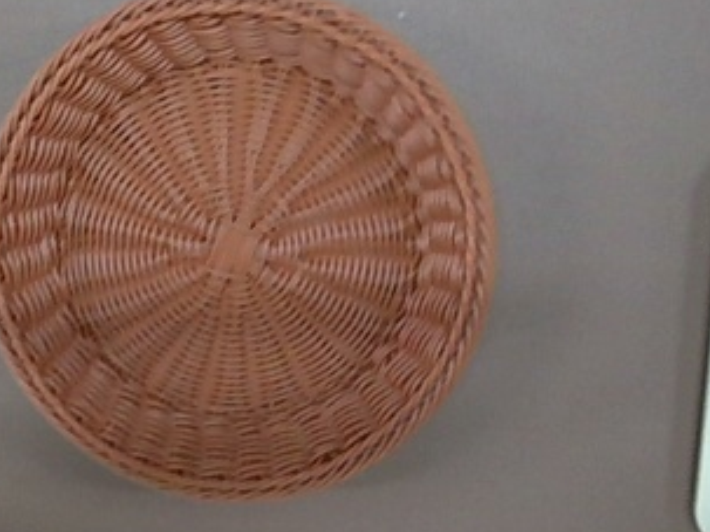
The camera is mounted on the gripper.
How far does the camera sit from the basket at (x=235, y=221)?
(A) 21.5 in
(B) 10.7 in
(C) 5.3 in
A
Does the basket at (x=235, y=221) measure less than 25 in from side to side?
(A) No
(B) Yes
B
